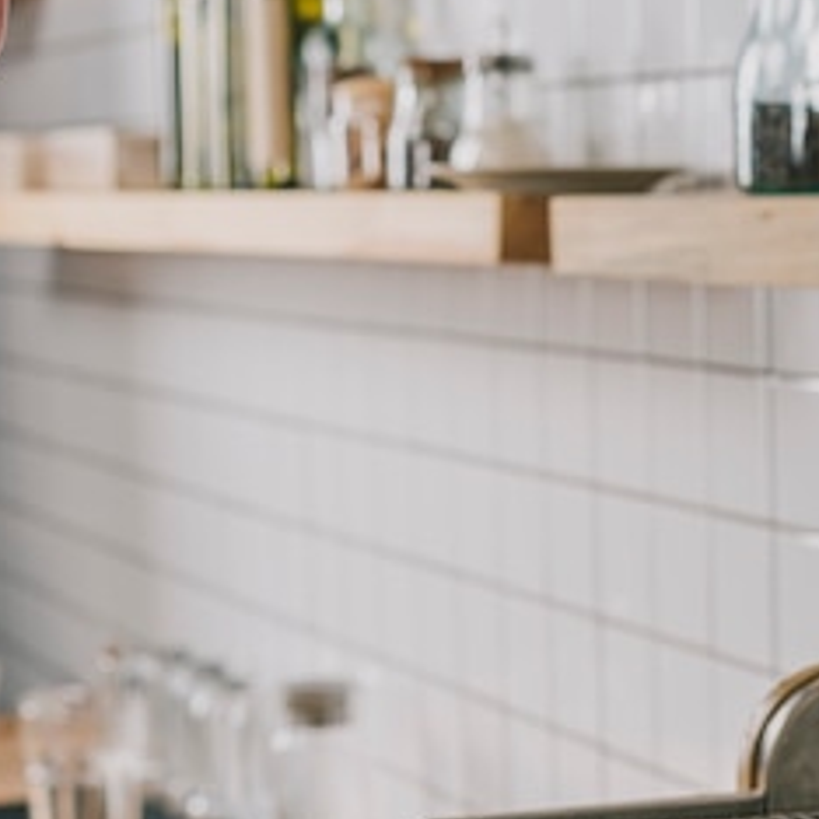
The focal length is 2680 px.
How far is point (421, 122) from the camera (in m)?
2.162
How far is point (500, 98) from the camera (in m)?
2.111
